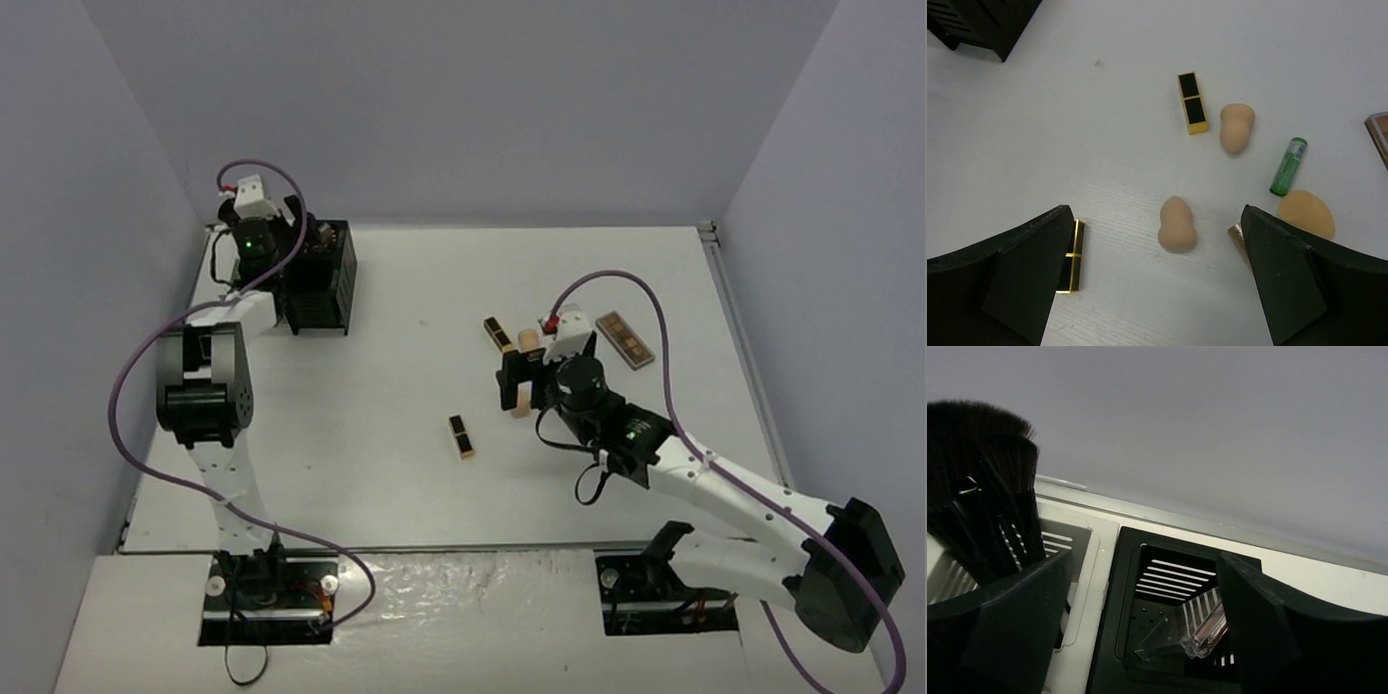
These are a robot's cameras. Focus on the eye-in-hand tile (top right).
**Width of the green tube at (1288, 166) please. A rough figure will do. Write numbers in words.**
two centimetres

**Whats the length of the green tube at (1288, 166)
A rough figure will do. Write numbers in words.**
seven centimetres

**the black bin at (984, 25) vs the palette at (1380, 133), which is further away**
the black bin

